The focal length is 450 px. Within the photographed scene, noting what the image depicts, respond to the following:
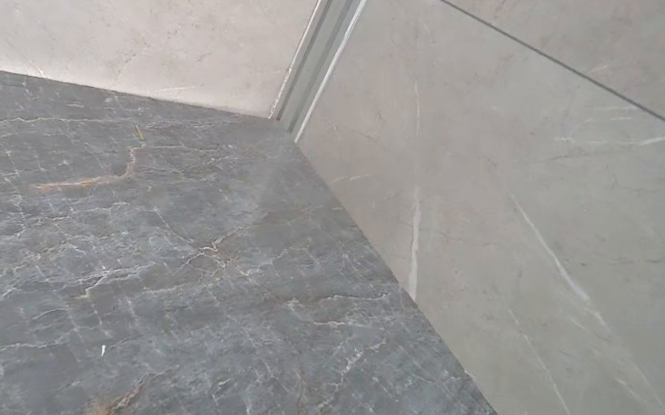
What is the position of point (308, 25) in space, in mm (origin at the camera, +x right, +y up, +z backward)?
(-35, 201, -555)

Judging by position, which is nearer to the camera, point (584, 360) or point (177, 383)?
point (177, 383)

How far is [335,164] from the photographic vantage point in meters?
0.554

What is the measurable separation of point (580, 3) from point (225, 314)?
12.90 inches

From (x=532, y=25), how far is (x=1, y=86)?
44.2 centimetres

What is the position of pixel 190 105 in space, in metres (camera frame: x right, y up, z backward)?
(-0.159, 0.107, -0.484)

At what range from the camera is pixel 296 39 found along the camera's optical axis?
557mm

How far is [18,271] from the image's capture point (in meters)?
0.222

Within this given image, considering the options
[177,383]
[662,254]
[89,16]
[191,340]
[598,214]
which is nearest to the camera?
[177,383]

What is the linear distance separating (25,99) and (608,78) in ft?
1.460

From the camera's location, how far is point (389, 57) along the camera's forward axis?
513 millimetres

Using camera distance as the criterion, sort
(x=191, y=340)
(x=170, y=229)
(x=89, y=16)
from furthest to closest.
(x=89, y=16) → (x=170, y=229) → (x=191, y=340)

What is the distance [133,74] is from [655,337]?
18.78 inches

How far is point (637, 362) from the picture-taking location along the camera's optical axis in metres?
0.348

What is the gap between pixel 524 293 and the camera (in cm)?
39.8

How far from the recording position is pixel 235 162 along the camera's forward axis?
436 mm

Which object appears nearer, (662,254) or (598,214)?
(662,254)

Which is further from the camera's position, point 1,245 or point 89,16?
point 89,16

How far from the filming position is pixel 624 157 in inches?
14.39

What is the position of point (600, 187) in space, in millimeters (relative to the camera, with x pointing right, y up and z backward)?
(171, 12, -374)

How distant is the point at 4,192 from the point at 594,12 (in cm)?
42.6

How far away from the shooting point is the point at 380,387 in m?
0.306

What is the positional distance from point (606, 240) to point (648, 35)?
125 mm
